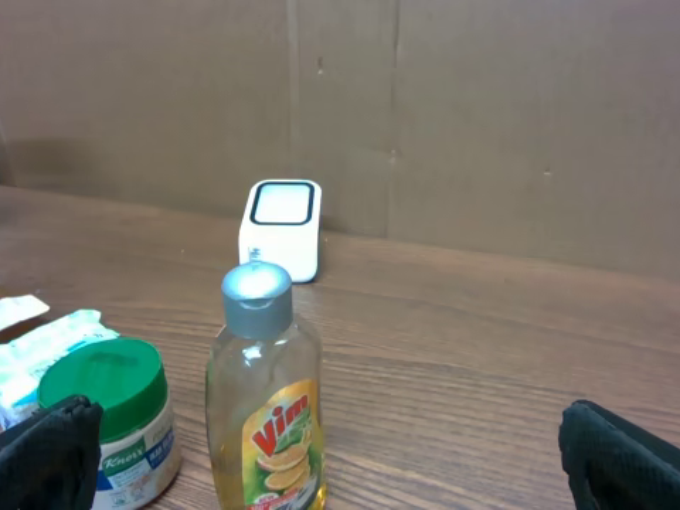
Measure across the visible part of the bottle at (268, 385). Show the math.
Actual span ≈ 5.3 cm
Edges: (208, 388), (320, 384)
Apparent span = √((320 - 208)² + (388 - 384)²) = 112 px
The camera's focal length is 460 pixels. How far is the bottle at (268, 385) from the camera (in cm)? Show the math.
Distance = focal length × actual span / apparent span = 460 × 5.3 / 112 = 21.8 cm
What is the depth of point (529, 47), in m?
0.506
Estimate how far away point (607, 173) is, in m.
0.530
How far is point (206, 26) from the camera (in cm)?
62.5
